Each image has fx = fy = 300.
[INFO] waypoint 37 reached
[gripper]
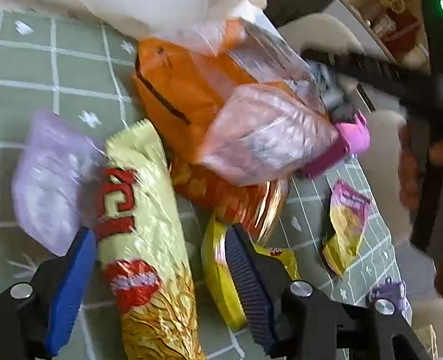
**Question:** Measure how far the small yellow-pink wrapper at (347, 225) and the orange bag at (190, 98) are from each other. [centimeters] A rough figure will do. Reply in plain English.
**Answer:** roughly 24cm

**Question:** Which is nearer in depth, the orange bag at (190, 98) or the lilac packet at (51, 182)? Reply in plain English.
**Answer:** It looks like the lilac packet is nearer.

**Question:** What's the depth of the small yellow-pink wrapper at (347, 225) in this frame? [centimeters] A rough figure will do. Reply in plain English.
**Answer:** It's roughly 33cm from the lens.

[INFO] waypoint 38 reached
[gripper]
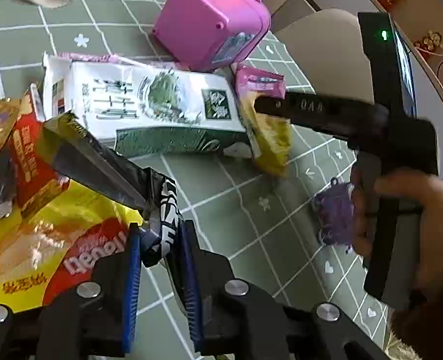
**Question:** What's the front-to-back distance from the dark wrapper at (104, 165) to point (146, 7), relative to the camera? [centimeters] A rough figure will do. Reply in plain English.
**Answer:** 19cm.

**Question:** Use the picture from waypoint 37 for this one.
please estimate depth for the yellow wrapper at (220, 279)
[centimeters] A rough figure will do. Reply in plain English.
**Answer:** 17cm.

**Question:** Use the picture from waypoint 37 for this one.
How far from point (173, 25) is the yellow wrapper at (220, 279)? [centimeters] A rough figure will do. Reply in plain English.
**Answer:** It's about 22cm.

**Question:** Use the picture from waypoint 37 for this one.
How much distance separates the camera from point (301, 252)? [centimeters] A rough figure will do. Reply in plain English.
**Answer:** 28cm from the camera.

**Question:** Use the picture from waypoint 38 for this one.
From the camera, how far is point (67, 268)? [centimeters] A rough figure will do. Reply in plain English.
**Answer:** The depth is 12cm.

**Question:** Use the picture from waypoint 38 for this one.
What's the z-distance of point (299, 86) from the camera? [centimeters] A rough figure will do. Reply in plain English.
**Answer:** Maybe 43cm.

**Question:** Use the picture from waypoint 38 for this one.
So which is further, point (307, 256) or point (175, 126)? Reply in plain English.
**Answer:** Point (307, 256) is further away.

